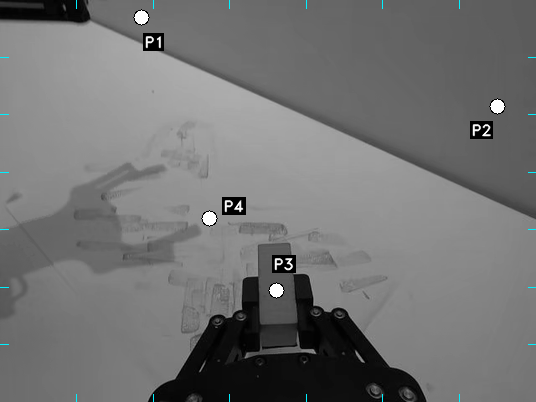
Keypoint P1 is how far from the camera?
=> The camera is 48.9cm from keypoint P1.
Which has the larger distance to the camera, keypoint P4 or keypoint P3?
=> Farther: keypoint P4
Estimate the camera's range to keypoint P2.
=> Estimated at 32.5cm.
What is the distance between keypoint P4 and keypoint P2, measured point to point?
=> They're about 30.4cm apart.
